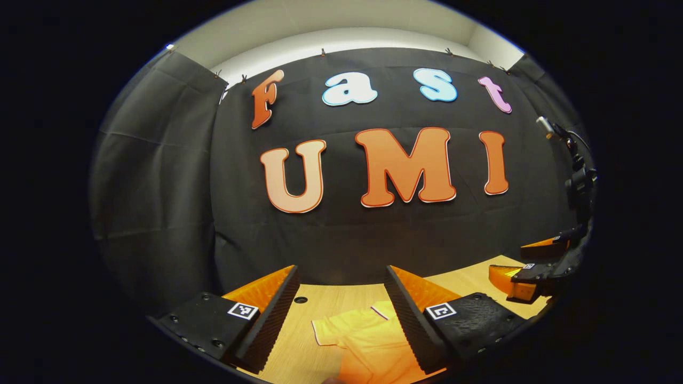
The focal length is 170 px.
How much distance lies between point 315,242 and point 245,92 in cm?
105.7

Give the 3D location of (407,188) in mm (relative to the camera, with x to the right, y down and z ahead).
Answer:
(248, -29, 604)

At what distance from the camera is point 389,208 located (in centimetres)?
63.6

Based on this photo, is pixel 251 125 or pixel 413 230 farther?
pixel 251 125

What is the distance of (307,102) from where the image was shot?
2.274 ft

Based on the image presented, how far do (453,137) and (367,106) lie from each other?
0.395 meters

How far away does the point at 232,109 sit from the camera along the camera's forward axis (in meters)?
0.720

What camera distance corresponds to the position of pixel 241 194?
0.712 metres

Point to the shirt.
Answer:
[362,333]

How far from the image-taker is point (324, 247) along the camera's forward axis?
0.676 m

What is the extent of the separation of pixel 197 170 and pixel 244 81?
738mm

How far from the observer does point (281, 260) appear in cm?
69.9

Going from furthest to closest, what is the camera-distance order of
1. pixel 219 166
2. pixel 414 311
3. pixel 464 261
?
pixel 219 166
pixel 464 261
pixel 414 311

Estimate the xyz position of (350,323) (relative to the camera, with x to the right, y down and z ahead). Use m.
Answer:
(0.029, 0.456, 0.391)

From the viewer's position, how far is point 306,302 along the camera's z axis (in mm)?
543

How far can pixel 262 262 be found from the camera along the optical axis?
0.687 m

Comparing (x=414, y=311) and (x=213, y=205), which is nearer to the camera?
(x=414, y=311)

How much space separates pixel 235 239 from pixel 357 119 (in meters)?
0.825
